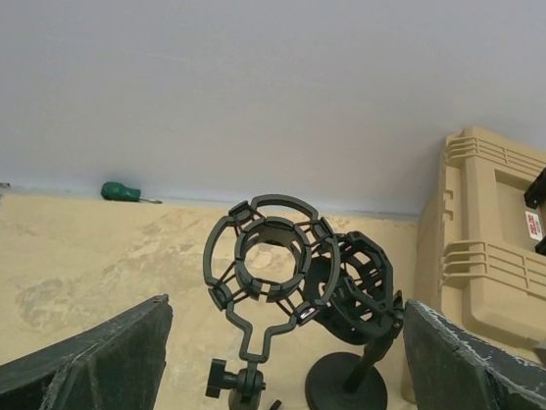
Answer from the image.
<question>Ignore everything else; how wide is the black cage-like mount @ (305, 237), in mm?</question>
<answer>around 95 millimeters</answer>
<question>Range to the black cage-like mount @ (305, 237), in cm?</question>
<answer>around 28.5 centimeters</answer>
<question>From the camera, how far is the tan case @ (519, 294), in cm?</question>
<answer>around 44.2 centimeters</answer>
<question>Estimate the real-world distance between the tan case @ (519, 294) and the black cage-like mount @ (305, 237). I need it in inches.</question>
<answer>around 11.0 inches</answer>
